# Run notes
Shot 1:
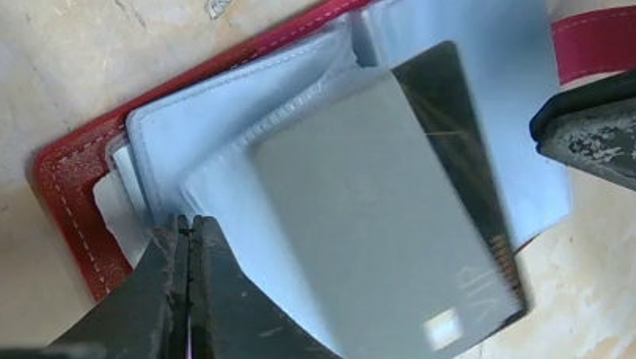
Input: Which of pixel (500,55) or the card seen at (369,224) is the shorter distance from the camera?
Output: card seen at (369,224)
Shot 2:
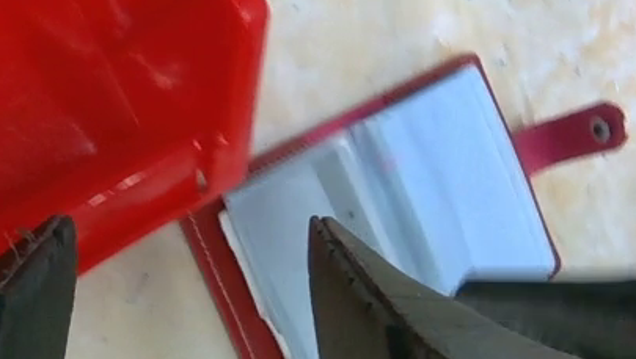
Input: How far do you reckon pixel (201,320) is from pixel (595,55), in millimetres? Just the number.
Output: 251
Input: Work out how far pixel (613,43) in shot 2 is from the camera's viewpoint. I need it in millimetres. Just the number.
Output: 377
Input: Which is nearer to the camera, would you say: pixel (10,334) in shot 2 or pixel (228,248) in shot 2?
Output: pixel (10,334) in shot 2
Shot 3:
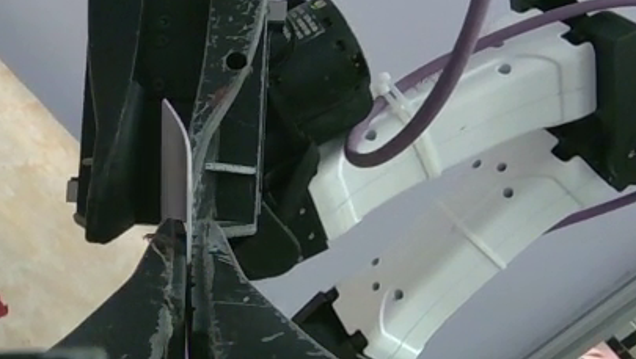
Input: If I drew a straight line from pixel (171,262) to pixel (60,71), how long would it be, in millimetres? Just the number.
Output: 763
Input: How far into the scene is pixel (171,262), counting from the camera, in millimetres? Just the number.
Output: 113
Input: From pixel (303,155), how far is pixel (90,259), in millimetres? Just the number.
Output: 302
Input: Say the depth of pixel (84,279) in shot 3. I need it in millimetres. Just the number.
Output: 552
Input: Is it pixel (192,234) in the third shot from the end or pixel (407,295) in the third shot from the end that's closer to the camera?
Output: pixel (192,234) in the third shot from the end
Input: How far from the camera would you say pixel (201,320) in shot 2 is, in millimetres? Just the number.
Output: 226
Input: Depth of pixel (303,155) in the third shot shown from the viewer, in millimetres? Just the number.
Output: 371
